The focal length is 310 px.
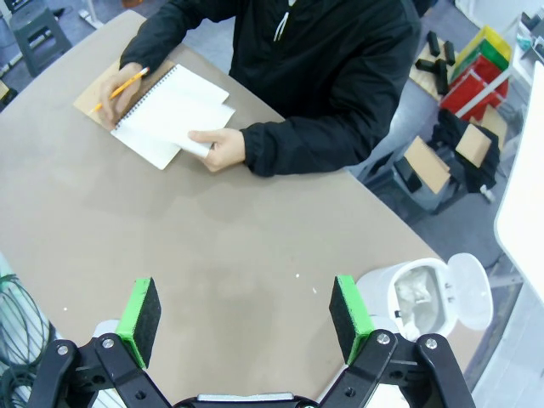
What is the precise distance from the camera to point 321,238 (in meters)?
0.546

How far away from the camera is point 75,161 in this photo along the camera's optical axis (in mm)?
512

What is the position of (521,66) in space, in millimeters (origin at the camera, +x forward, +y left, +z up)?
(1174, -1390, 806)

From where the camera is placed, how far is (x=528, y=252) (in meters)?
0.632

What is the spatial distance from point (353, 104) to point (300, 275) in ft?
1.056

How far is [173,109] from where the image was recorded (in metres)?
0.567

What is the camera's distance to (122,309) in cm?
46.0

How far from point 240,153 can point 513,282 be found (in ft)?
3.271

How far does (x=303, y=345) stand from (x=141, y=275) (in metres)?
0.299

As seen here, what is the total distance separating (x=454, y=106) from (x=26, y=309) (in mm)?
2341

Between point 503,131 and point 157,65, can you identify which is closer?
point 157,65

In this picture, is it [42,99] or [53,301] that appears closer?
[53,301]

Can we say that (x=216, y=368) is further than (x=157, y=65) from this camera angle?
No

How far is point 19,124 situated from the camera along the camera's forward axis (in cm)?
50.8

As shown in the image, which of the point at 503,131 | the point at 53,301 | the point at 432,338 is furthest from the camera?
the point at 503,131

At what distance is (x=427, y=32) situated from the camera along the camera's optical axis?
2.106 metres

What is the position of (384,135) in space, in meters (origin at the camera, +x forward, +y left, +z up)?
(0.556, -0.215, 0.145)

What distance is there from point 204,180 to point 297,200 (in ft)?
0.565

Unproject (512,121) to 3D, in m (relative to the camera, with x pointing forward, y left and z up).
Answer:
(2.001, -2.054, 0.763)

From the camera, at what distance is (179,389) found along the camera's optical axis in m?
0.439

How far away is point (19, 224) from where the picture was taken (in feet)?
1.505

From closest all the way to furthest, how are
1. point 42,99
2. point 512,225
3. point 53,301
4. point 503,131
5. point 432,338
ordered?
point 432,338 → point 53,301 → point 42,99 → point 512,225 → point 503,131

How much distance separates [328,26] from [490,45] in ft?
6.672
